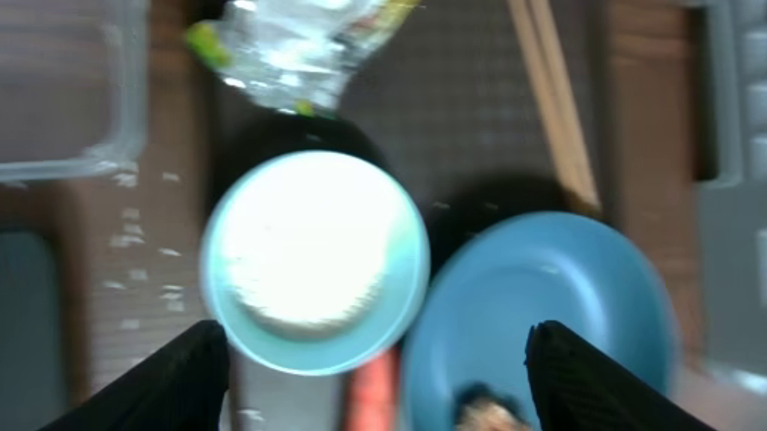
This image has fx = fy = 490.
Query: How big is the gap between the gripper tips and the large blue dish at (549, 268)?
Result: Roughly 29.0 cm.
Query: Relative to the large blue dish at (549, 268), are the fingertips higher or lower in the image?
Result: Lower.
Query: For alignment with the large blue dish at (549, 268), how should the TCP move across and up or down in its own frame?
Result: Right: 12.3 cm / down: 14.6 cm.
